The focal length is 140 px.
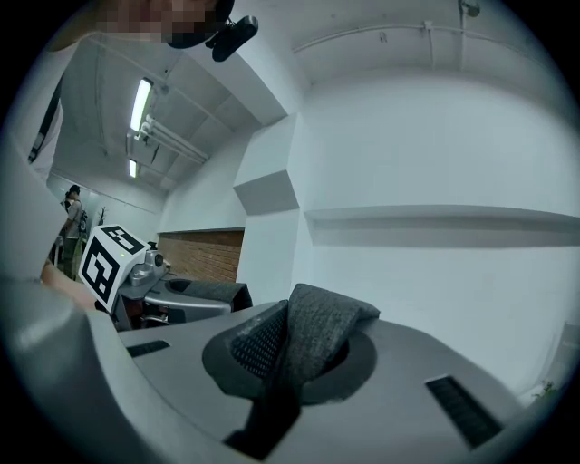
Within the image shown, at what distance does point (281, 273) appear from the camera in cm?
68.7

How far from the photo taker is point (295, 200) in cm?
70.8

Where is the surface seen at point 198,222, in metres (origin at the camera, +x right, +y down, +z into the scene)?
(-1.241, -0.139, 1.635)

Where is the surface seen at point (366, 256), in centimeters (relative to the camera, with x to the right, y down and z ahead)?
(39.4, 12.5, 64.6)

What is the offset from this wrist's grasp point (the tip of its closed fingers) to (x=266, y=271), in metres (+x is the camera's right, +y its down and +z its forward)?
(-0.123, 0.164, 0.636)

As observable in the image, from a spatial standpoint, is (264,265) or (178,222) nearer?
(264,265)

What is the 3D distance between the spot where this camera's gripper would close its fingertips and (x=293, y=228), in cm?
61.3

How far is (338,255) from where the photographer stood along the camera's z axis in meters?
0.728

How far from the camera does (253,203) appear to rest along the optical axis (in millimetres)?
867

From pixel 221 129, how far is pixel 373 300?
304.3 cm

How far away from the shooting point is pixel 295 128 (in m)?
0.725

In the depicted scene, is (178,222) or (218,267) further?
(178,222)

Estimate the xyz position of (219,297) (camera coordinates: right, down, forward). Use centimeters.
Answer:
(-9.4, 8.7, 16.0)

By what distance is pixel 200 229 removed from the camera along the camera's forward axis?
155.3cm

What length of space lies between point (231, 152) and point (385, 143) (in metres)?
1.875

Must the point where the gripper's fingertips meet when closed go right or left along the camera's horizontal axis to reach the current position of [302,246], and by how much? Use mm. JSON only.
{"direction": "right", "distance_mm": 72}

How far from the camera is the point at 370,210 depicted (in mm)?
604

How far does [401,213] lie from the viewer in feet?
1.812

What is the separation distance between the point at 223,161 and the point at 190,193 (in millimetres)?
1086

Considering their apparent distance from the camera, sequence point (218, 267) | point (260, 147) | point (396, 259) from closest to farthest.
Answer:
1. point (396, 259)
2. point (260, 147)
3. point (218, 267)

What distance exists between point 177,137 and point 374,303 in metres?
3.454

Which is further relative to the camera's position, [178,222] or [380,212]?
[178,222]

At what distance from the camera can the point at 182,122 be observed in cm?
172.9

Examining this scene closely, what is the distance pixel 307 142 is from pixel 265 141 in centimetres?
28.8

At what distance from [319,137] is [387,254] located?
2.922 ft

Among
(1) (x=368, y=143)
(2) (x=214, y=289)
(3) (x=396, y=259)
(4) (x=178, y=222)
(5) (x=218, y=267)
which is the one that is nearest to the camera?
(2) (x=214, y=289)

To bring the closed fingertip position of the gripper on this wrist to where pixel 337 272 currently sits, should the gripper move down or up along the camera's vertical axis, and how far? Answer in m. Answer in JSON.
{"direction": "down", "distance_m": 0.163}
